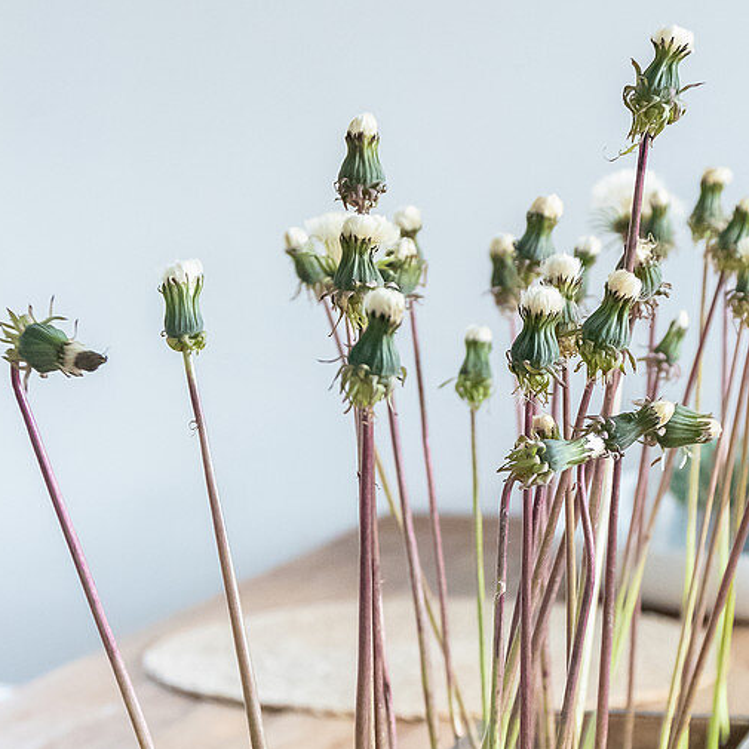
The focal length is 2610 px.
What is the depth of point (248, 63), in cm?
283.1
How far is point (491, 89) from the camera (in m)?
2.717
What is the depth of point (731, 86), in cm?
259.0
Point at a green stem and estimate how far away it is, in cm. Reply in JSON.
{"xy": [252, 712], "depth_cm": 87.8}
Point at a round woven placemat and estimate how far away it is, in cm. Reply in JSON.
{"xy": [330, 659], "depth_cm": 190.4}
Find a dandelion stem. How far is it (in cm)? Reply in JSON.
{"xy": [138, 720], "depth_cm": 86.2}
